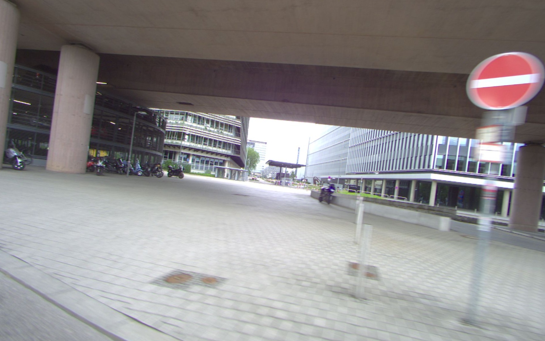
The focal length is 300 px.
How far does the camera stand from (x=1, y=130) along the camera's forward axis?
14.0 meters

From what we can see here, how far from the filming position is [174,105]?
32616 millimetres

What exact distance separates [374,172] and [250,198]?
66.0 meters

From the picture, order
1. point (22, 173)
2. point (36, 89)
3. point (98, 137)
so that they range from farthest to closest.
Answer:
point (98, 137), point (36, 89), point (22, 173)

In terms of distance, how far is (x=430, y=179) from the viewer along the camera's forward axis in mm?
51846

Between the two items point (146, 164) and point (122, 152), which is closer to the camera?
point (122, 152)

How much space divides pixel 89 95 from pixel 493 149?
20773 mm

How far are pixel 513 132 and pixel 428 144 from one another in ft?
191

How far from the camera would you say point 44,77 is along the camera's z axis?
21.5 meters

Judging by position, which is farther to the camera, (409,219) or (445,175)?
(445,175)

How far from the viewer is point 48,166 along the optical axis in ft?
57.9

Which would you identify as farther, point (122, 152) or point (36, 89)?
point (122, 152)

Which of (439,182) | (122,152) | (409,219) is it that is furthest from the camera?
(439,182)

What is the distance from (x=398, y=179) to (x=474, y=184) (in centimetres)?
1613

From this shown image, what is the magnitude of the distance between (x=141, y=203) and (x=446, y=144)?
180 feet

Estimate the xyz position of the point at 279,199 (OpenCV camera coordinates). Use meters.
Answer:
(0.42, 1.62, 17.06)

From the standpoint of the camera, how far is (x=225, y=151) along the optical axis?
242 ft

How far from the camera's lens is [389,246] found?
698cm

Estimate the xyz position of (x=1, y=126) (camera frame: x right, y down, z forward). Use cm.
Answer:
(-1262, -196, 1407)

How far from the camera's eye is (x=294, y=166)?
77.6 meters

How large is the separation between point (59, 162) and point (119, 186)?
6827 mm

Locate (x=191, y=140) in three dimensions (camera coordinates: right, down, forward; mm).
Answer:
(-18605, -6690, 69188)

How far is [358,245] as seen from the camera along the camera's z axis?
6658 millimetres
